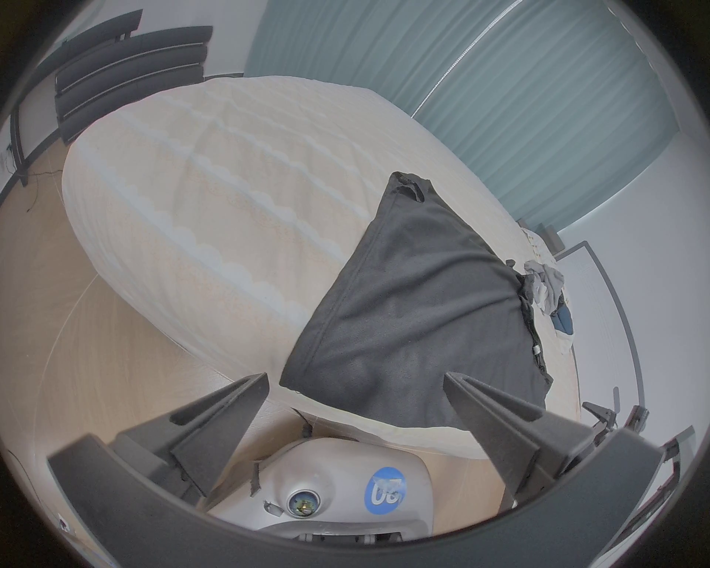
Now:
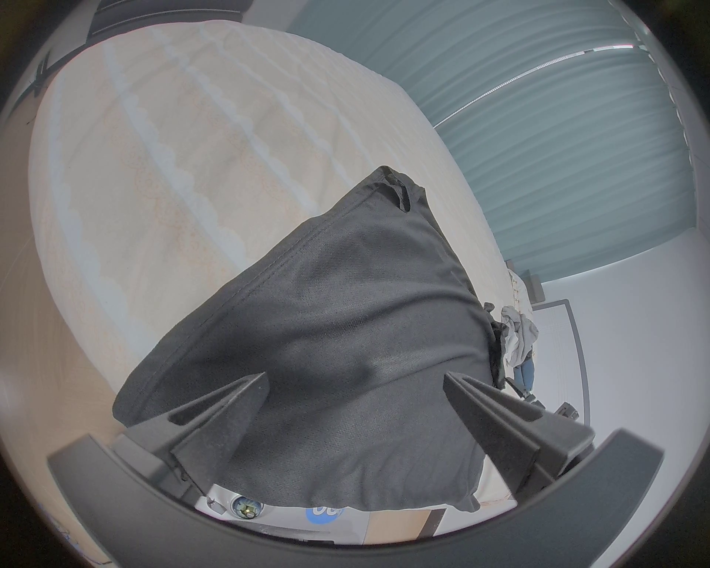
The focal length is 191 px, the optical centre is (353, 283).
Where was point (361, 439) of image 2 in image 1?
[446, 361]
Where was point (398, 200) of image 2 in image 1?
[414, 195]
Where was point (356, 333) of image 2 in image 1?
[421, 289]
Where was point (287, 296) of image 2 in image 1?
[377, 271]
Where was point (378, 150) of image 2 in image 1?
[385, 160]
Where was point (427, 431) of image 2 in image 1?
[489, 360]
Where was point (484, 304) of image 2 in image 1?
[505, 261]
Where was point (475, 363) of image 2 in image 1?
[511, 311]
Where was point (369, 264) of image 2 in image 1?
[413, 244]
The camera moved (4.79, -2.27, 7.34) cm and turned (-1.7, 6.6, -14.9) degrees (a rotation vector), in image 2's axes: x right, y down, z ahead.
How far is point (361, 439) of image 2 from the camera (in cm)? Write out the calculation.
In image 1: (446, 361)
Lens distortion: too large to triangulate
Estimated depth ≈ 12.4 cm
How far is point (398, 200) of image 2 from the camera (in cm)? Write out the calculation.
In image 1: (414, 195)
Lens distortion: too large to triangulate
Estimated depth ≈ 24.8 cm
